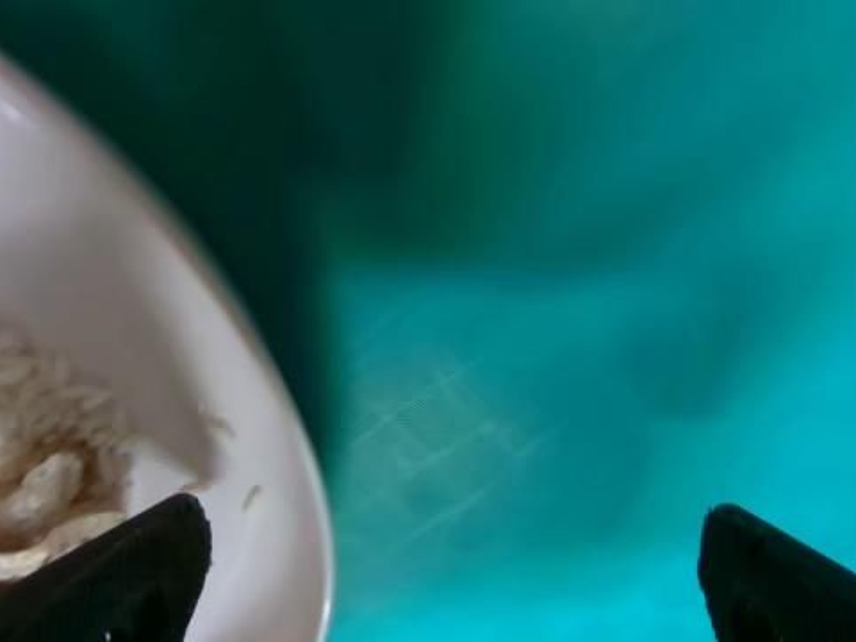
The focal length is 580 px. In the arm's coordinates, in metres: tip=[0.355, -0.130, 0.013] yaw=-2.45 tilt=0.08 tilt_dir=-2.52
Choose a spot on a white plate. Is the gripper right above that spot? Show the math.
White plate: at (20, 214)
Spot straight below the gripper: (443, 456)
Gap right in the image ≈ -0.060 m
Gap up in the image ≈ 0.050 m
Image right, in the arm's axes = (cos(yaw), sin(yaw)) = (cos(-2.45), sin(-2.45)) = (-0.770, -0.638)
Image up, in the arm's axes = (-sin(yaw), cos(yaw)) = (0.638, -0.770)
Move = gap right · image right + gap up · image up = -0.060 · (-0.770, -0.638) + 0.050 · (0.638, -0.770) = (0.078, 0.000) m
Target = tip + move = (0.355, -0.130) + (0.078, 0.000) = (0.433, -0.130) m
Length of the move = √(0.078² + 0.000²) = 0.078 m
Lined up (within 0.02 m)? 0.078 ≥ 0.02, so no
